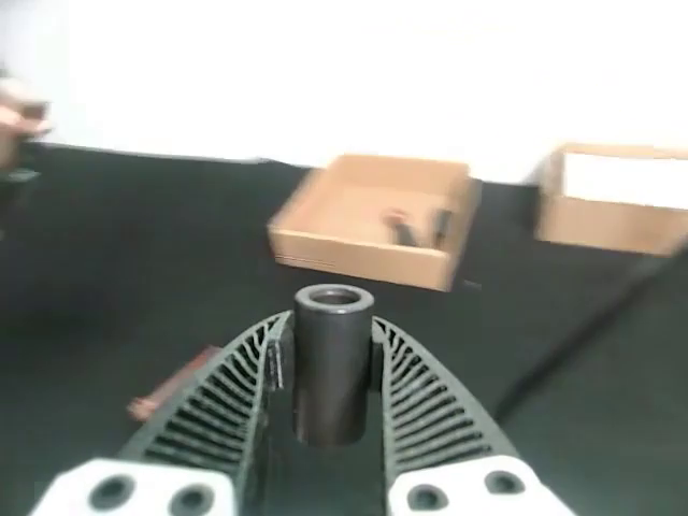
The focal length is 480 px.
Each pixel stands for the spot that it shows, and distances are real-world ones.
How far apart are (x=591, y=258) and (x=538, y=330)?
0.338 feet

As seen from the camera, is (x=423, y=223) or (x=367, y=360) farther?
(x=423, y=223)

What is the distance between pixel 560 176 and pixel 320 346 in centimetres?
41.6

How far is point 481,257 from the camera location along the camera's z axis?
440mm

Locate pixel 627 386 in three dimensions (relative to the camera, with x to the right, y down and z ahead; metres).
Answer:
(0.182, 0.086, 0.328)

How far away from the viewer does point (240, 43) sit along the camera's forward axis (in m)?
0.516

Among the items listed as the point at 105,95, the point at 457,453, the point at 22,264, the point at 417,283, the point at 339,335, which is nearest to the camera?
the point at 457,453

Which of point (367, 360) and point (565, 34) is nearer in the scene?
point (367, 360)

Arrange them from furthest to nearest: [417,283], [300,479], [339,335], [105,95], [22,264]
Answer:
1. [105,95]
2. [22,264]
3. [417,283]
4. [300,479]
5. [339,335]

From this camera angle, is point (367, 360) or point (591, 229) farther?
point (591, 229)

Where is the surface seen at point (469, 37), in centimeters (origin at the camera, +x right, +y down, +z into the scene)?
(10.5, -20.6, 45.4)

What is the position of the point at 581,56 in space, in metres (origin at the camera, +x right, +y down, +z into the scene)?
(0.203, -0.182, 0.439)

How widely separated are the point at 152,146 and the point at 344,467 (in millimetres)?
508

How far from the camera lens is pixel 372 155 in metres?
0.513

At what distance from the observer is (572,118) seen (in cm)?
47.5

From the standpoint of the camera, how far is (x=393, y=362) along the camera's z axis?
11.0 cm

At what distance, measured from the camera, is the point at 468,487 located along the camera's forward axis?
73 mm

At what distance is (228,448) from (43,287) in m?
0.466

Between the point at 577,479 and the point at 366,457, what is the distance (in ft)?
0.410

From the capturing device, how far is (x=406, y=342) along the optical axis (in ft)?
0.381

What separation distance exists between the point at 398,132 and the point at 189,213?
9.70 inches

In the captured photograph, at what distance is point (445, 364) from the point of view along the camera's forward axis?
1.160 feet

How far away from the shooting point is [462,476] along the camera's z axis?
0.245 feet
